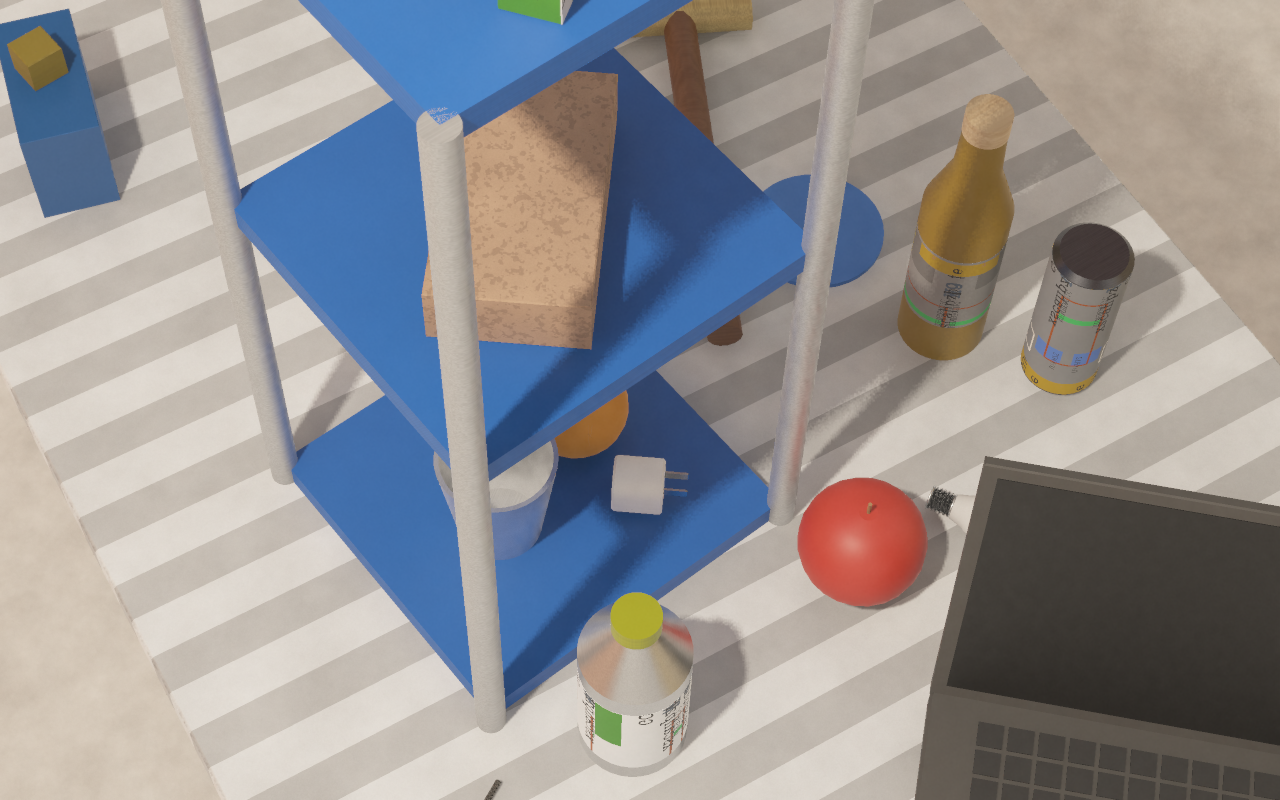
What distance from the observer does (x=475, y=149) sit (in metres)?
1.22

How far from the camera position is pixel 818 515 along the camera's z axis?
1421 millimetres

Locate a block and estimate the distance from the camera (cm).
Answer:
(59, 123), 155.3 cm

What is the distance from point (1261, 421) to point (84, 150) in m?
0.83

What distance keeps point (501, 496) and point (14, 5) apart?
58.3 centimetres

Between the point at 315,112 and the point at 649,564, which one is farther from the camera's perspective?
the point at 315,112

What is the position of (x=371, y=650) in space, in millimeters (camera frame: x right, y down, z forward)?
(-171, 159, 1437)

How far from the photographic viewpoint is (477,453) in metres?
1.12

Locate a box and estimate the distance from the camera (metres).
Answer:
(540,214), 1.200 metres

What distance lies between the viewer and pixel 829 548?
141.0 cm

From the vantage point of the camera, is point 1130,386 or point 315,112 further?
point 315,112

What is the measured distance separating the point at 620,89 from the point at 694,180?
7.7 cm

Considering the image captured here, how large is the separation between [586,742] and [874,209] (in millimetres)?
468

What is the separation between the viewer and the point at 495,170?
1.22 meters

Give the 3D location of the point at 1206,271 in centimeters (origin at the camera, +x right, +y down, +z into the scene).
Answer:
(69.1, -15.7, 275.4)

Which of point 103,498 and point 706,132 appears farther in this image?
point 706,132

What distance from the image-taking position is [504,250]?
118.7cm

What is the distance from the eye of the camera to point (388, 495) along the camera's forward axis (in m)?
1.48

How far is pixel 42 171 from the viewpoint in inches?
61.88
